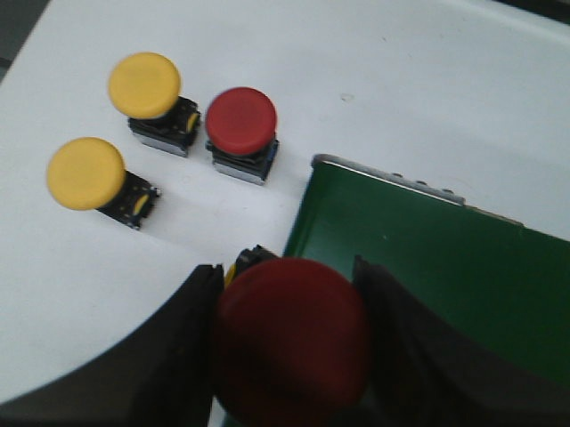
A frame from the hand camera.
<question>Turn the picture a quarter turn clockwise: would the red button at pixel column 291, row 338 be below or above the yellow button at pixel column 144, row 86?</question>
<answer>below</answer>
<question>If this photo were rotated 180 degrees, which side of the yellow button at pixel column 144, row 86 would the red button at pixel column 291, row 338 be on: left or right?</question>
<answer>left</answer>
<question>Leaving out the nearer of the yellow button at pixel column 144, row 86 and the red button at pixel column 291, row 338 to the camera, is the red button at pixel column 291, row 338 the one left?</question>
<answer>no</answer>
